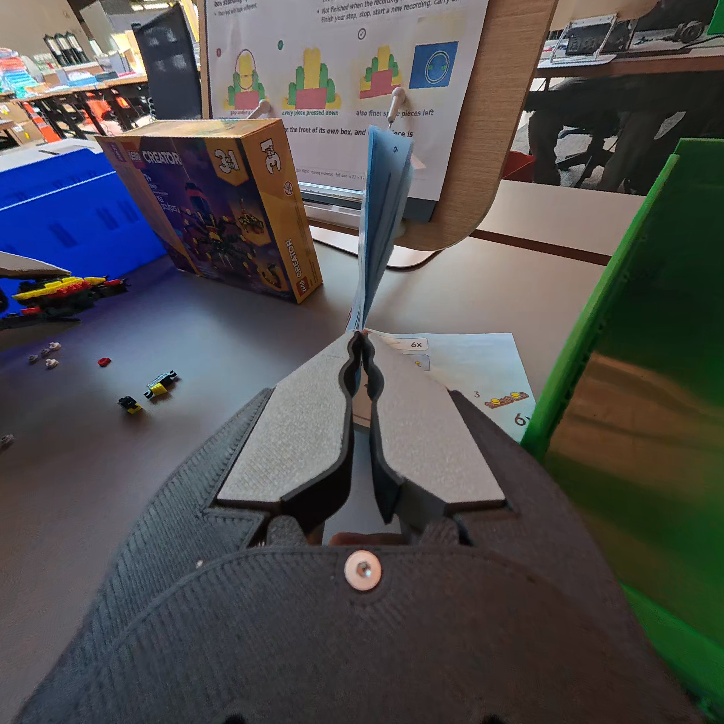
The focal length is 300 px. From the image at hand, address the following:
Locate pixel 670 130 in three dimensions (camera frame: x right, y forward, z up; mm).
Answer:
(1381, 1361, 1038)

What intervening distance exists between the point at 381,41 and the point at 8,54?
7.497 metres

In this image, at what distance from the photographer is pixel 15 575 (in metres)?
0.169

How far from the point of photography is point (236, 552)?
0.182ft

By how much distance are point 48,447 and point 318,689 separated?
11.59 inches

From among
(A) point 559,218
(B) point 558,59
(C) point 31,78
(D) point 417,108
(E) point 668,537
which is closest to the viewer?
(E) point 668,537

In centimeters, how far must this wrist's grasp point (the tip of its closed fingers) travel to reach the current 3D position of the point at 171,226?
29.0

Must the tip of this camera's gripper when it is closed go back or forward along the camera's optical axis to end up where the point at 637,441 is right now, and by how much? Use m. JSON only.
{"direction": "forward", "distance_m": 0.024}

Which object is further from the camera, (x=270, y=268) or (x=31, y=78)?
(x=31, y=78)

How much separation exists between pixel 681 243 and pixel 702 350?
0.283 ft

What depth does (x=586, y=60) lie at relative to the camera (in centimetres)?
107.9

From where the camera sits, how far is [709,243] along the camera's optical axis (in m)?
0.224

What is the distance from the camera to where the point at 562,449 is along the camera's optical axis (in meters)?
0.179

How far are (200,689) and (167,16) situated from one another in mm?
1760

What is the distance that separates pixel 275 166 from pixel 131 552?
0.254 meters

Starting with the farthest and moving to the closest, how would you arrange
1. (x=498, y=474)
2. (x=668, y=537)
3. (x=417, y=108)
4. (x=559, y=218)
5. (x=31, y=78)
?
(x=31, y=78) > (x=559, y=218) > (x=417, y=108) > (x=668, y=537) > (x=498, y=474)

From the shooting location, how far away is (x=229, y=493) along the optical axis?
0.215ft

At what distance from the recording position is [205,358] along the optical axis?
270 mm

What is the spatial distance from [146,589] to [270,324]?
0.841ft

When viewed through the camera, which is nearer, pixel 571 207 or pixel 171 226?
pixel 171 226

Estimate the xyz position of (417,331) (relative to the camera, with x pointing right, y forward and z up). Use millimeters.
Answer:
(47, 260, 26)

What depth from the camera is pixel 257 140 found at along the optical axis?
212 millimetres

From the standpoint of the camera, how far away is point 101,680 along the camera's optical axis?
0.039m

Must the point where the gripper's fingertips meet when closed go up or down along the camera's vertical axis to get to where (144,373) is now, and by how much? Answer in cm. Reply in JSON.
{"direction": "down", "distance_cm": 2.4}

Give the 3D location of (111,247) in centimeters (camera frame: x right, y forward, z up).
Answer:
(-30.0, 36.4, 13.7)

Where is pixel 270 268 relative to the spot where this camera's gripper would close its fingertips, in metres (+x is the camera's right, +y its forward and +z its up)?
(-0.085, 0.131, 0.073)

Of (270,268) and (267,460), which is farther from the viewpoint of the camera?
(270,268)
